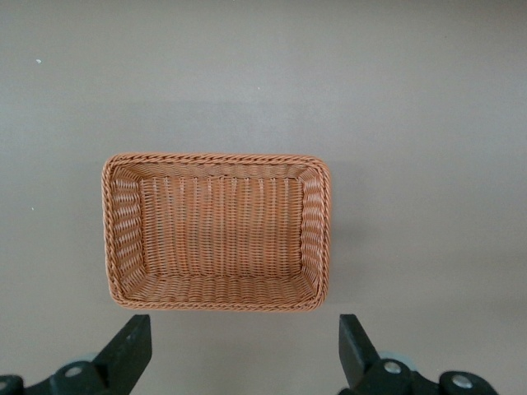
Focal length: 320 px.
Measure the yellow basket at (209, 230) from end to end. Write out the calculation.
Actual span ~ 33.6 cm
Edges: (105, 230), (328, 233)
Span in the image = sqrt((328 - 105)**2 + (233 - 230)**2) = 223 px
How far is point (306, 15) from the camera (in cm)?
50.4
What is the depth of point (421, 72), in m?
0.514
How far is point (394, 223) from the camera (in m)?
0.540
